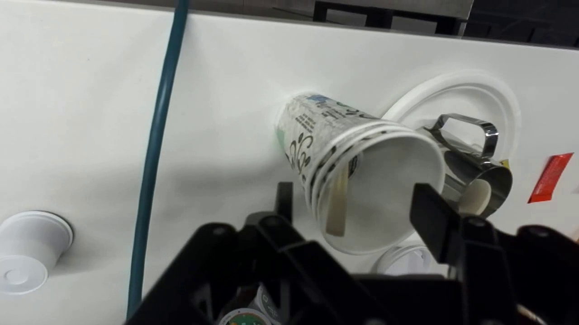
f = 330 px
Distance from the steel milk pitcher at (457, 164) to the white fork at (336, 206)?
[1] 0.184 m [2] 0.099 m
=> 1
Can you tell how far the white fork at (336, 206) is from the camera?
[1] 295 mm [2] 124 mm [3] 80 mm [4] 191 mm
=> 4
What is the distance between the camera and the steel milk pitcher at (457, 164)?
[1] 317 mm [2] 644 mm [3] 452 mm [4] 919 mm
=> 1
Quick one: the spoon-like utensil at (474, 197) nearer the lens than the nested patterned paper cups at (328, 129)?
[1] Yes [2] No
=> 2
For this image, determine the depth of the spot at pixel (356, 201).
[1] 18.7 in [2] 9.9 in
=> 2
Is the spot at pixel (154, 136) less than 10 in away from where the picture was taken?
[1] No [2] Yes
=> 2
